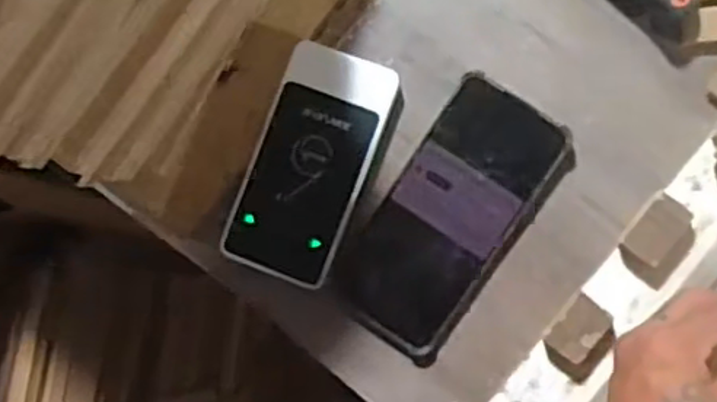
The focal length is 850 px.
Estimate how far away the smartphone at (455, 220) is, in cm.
51.0
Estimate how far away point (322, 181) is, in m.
0.516
